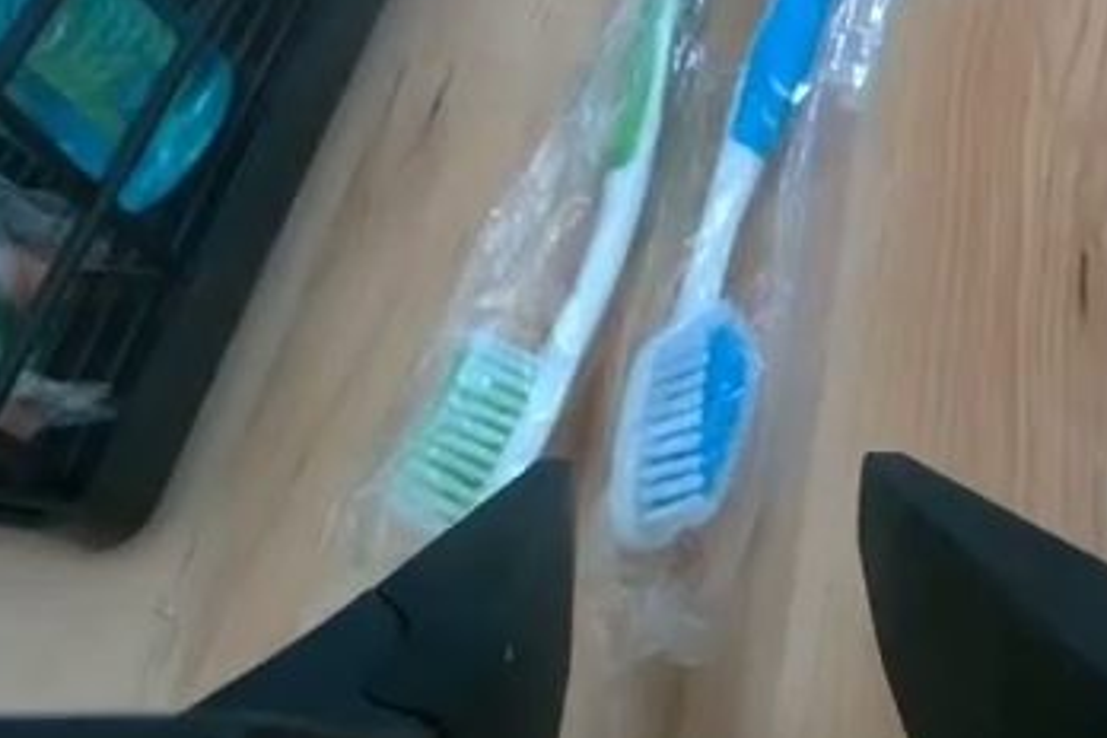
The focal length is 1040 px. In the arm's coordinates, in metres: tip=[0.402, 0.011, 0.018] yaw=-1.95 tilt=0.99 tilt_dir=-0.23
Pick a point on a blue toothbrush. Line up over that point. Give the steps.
Blue toothbrush: at (691, 408)
Where the gripper would land: (759, 566)
Error right in the picture ≈ -0.006 m
Error up in the picture ≈ 0.019 m
Picture right, in the arm's axes = (cos(yaw), sin(yaw)) = (cos(-1.95), sin(-1.95)) = (-0.370, -0.929)
Picture up, in the arm's axes = (-sin(yaw), cos(yaw)) = (0.929, -0.370)
Move = error right · picture right + error up · picture up = -0.006 · (-0.370, -0.929) + 0.019 · (0.929, -0.370) = (0.020, -0.001) m
Target = tip + move = (0.402, 0.011) + (0.020, -0.001) = (0.422, 0.010) m
Length of the move = √(0.020² + (-0.001)²) = 0.02002 m
Lined up already (within 0.02 m)? 0.02002 ≥ 0.02, so no
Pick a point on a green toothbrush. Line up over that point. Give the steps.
Green toothbrush: at (615, 224)
Where the gripper would land: (759, 566)
Error right in the picture ≈ -0.018 m
Error up in the picture ≈ 0.052 m
Picture right, in the arm's axes = (cos(yaw), sin(yaw)) = (cos(-1.95), sin(-1.95)) = (-0.370, -0.929)
Picture up, in the arm's axes = (-sin(yaw), cos(yaw)) = (0.929, -0.370)
Move = error right · picture right + error up · picture up = -0.018 · (-0.370, -0.929) + 0.052 · (0.929, -0.370) = (0.055, -0.003) m
Target = tip + move = (0.402, 0.011) + (0.055, -0.003) = (0.457, 0.008) m
Length of the move = √(0.055² + (-0.003)²) = 0.055 m
Lined up already (within 0.02 m)? 0.055 ≥ 0.02, so no
